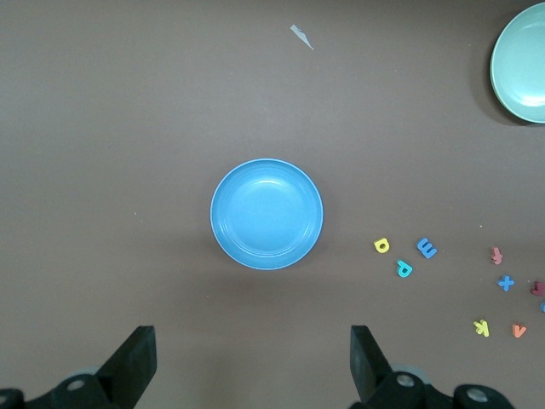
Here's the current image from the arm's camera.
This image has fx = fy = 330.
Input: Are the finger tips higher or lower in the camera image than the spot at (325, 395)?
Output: In the camera image, the finger tips appear higher than the spot at (325, 395).
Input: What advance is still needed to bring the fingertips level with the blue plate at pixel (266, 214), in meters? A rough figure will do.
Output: 0.44 meters along the approach axis.
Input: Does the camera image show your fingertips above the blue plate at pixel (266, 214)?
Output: No.
